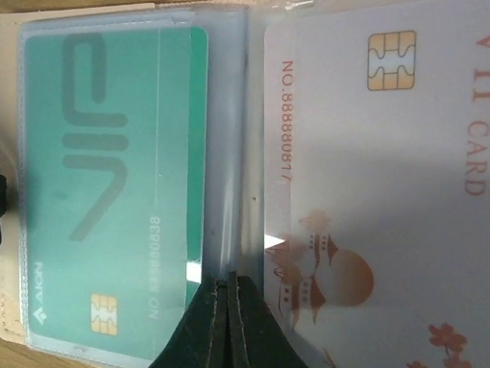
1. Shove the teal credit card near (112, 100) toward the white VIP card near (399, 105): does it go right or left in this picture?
right
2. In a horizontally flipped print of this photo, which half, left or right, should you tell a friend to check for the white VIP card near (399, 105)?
left
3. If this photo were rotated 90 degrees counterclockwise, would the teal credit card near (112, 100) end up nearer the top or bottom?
bottom
